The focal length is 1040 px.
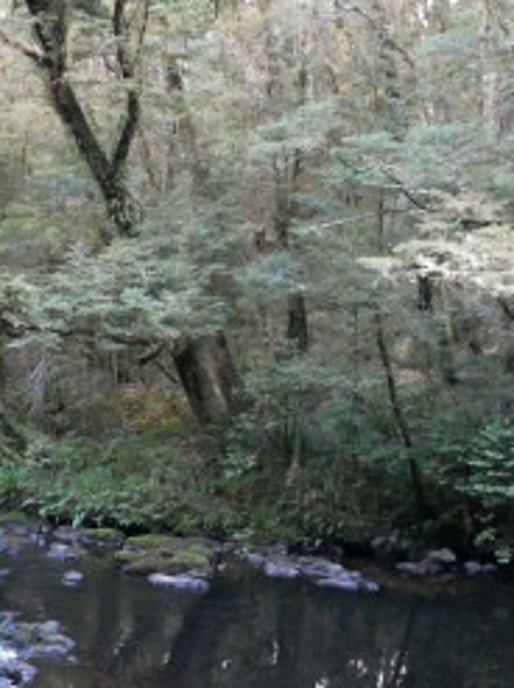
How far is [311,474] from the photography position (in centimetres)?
1600

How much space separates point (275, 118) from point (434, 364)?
15.4 ft

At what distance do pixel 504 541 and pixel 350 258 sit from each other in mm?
4477

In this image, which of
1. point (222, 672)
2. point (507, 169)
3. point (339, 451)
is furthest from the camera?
point (339, 451)

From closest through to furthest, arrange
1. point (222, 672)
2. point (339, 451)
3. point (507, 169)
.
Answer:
point (222, 672), point (507, 169), point (339, 451)

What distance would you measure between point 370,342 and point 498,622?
17.4 ft

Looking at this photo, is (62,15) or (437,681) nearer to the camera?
(437,681)

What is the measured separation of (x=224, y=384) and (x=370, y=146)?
5462mm

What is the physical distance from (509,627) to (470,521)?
2913 millimetres

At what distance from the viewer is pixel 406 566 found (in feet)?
47.0

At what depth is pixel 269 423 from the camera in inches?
646

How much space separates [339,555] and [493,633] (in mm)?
3556

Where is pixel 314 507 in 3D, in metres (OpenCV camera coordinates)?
(0.85, 2.47, 15.59)

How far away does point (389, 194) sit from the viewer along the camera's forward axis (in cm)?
1555

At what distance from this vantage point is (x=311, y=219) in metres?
16.3

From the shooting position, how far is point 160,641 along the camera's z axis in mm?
10567

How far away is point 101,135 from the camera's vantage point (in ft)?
65.6

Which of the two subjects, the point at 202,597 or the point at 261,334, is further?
the point at 261,334

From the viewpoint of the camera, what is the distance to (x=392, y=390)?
1517 cm

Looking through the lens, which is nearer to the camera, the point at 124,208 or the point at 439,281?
the point at 439,281

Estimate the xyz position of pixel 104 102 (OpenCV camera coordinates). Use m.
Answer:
(-2.71, -4.26, 18.39)

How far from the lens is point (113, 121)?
19.8 metres

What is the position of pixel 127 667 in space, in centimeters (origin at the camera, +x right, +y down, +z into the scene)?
(-123, 306, 964)
